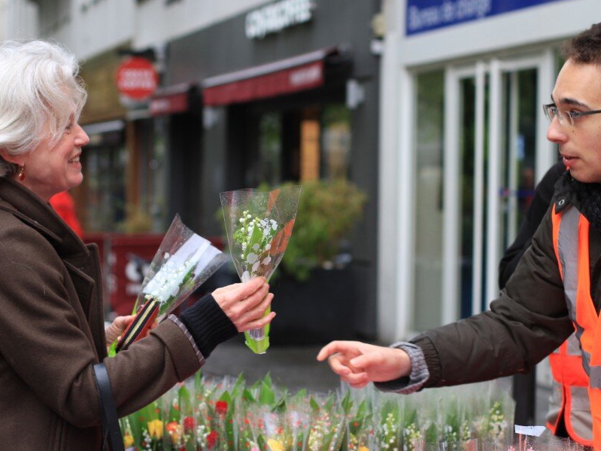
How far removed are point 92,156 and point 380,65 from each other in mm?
14818

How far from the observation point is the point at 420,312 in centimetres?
960

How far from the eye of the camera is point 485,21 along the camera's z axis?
8.38 metres

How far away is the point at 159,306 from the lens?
266 cm

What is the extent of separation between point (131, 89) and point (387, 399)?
45.2 feet

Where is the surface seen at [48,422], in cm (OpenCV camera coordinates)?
(-57, 45, 224)

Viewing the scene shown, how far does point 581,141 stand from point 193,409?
143cm

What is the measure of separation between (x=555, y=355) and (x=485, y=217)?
17.1 feet

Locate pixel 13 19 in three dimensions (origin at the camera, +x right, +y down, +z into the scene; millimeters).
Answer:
(-9211, -6607, 31533)

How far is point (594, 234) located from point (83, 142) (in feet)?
4.26

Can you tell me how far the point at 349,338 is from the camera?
9622 millimetres

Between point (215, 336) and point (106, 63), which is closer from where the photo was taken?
point (215, 336)

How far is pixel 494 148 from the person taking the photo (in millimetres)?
8340

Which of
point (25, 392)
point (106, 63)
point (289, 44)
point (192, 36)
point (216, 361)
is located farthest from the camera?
point (106, 63)

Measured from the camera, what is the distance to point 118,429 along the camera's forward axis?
7.32 ft

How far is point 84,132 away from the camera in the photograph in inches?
101

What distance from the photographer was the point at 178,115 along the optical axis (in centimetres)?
1624

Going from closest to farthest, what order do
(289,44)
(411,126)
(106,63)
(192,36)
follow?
1. (411,126)
2. (289,44)
3. (192,36)
4. (106,63)

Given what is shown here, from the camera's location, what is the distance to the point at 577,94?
236 centimetres

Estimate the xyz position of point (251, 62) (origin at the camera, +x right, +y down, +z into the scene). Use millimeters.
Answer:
(-646, -2158, 12982)

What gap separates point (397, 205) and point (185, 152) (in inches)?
288

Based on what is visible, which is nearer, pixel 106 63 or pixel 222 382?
pixel 222 382

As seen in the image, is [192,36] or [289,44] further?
[192,36]
